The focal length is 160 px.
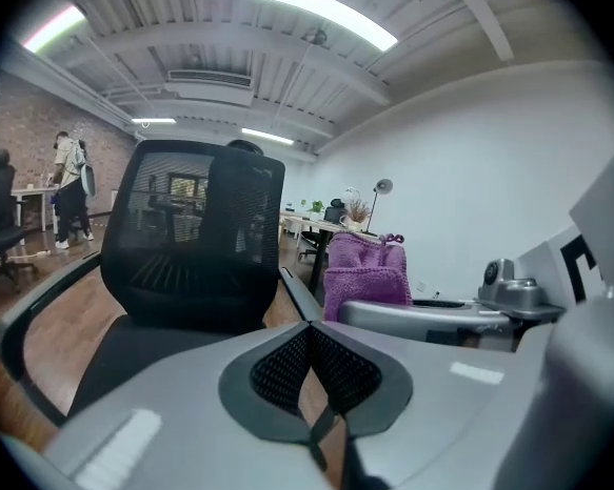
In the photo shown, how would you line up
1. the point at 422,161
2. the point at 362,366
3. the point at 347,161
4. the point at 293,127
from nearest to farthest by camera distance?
the point at 362,366 → the point at 422,161 → the point at 347,161 → the point at 293,127

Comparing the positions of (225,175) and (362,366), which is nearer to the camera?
(362,366)

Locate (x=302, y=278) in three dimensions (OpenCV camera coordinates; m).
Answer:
(-0.053, 0.422, 1.991)

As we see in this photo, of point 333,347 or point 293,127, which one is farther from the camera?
point 293,127

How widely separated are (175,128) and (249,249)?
5.28 m

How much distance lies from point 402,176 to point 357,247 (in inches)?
83.84

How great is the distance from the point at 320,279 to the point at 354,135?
9.118ft

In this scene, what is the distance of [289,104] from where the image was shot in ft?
8.72

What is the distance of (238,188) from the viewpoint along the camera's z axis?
415 millimetres

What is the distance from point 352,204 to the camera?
4.251 feet

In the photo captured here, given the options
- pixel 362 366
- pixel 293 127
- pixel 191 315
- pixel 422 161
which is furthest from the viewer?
pixel 293 127

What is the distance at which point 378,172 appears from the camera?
211.0 centimetres

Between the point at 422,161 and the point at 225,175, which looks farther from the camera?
the point at 422,161

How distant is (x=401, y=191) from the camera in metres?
1.73

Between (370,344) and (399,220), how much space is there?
2020 mm

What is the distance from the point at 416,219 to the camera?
1538 millimetres

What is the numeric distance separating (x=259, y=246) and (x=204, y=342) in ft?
1.00

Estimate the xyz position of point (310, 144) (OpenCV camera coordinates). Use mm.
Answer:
(103, -3144, 4491)

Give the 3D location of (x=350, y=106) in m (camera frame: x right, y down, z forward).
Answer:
(0.816, -2.609, 2.386)

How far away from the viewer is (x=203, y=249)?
36.3 centimetres

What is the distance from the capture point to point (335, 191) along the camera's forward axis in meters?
3.19

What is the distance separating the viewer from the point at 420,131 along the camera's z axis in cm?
142.9

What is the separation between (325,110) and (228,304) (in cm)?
377.6
